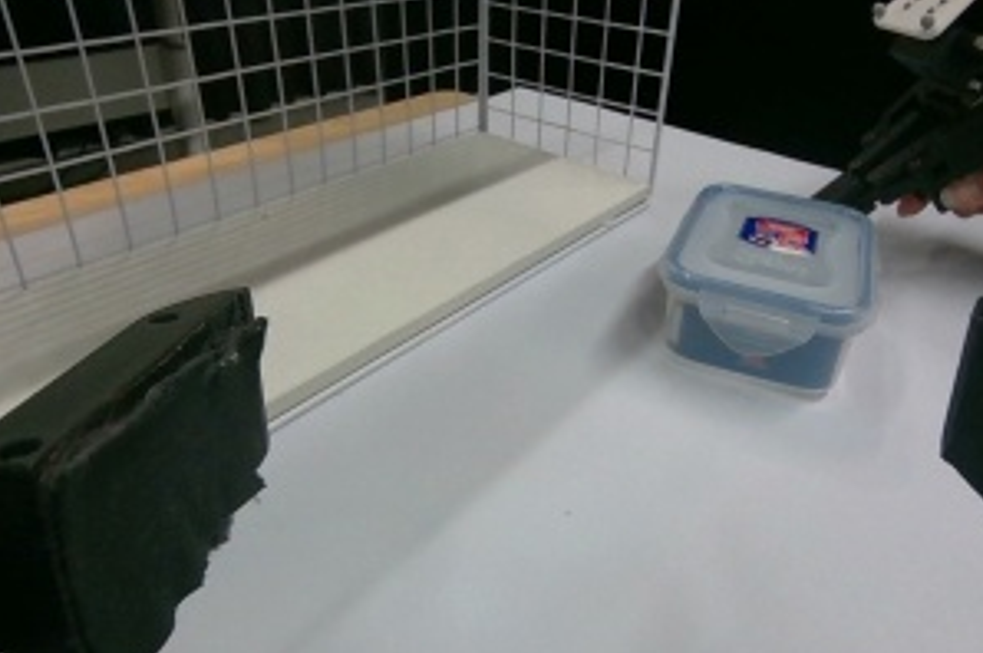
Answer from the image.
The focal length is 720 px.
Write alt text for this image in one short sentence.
A lidded plastic container on a white table next to a wire-grid rack.

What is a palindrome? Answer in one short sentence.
A palindrome is a word or phrase that reads the same forwards and backwards.

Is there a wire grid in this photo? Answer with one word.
Yes

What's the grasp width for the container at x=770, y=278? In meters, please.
0.093

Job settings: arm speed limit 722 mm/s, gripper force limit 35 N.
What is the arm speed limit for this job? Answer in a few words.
722 mm/s

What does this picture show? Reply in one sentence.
A clear plastic container with a blue-rimmed lid sits on a white tabletop beside a wire-grid rack with a pale board at its base, with dark gripper parts at the edges of the view.

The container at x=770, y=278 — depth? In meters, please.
0.326

